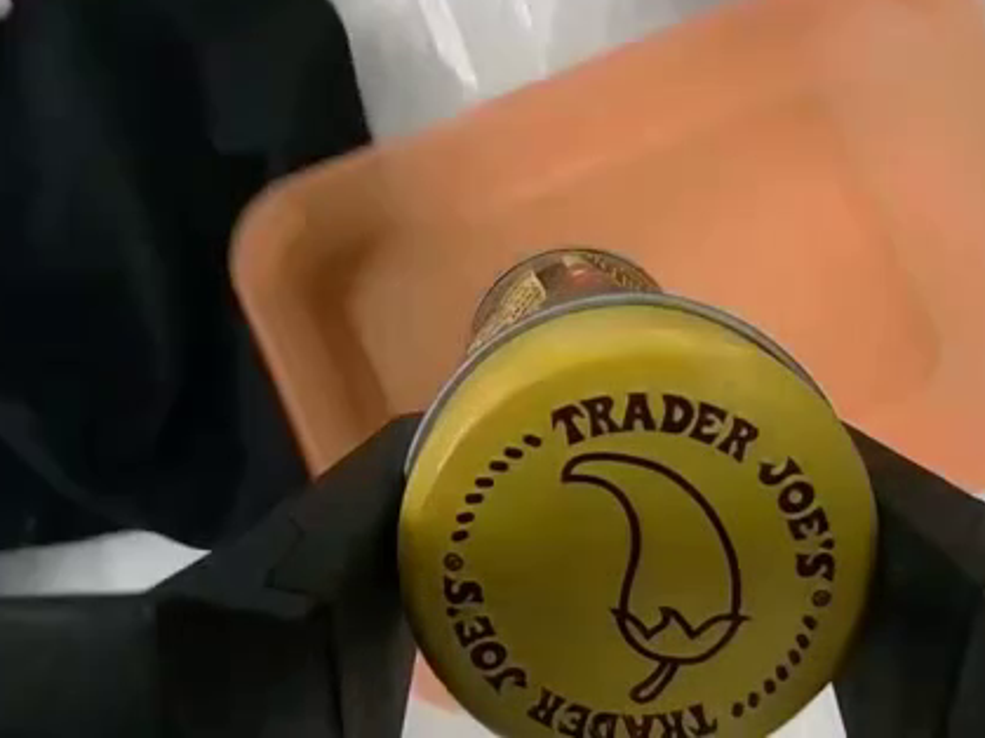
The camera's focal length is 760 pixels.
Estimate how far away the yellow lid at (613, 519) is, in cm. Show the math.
Actual span ≈ 4.4 cm
Opposite edges: (403, 519), (873, 519)
Span in pixels = 873 − 403 = 470 px
Depth = focal length × actual span ÷ span in pixels = 760 × 4.4 ÷ 470 = 7.1 cm
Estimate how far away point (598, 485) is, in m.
0.069
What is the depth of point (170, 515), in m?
0.201
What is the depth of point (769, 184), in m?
0.239
